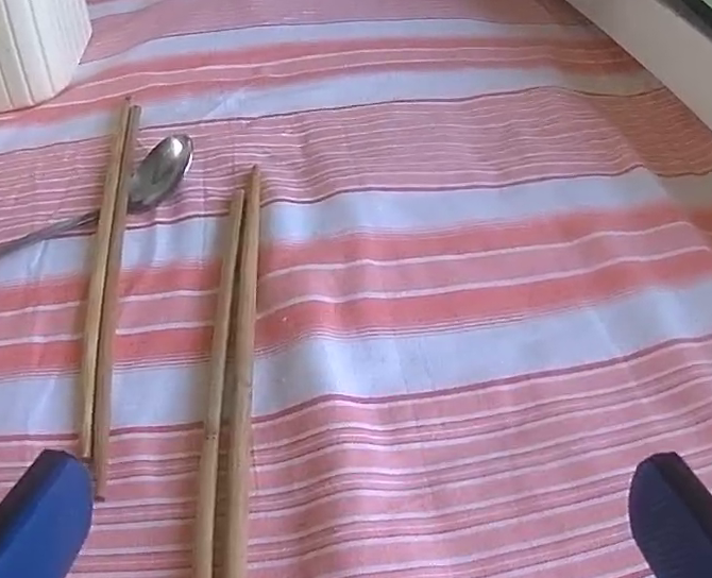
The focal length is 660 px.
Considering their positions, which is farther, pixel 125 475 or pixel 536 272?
pixel 536 272

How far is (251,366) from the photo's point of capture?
231 millimetres

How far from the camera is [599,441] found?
205 mm

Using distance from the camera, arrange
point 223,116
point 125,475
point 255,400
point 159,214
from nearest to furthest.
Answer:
point 125,475 < point 255,400 < point 159,214 < point 223,116

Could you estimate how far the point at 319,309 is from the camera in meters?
0.248

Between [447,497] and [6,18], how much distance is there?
350 millimetres

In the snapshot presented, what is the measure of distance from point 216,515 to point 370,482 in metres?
0.049

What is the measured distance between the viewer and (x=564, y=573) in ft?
0.570

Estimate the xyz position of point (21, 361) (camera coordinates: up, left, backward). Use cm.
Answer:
(-3.0, 13.1, -23.1)

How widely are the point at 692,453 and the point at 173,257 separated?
218 mm

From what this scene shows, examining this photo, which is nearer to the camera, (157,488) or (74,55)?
(157,488)

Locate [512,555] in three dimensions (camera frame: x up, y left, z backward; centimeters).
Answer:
(-8.0, -4.6, -18.0)

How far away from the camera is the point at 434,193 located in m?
0.297

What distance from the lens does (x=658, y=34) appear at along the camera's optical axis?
1.124 ft

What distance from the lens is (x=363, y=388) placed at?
22.4 centimetres

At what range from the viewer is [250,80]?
1.226 ft

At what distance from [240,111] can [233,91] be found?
21mm
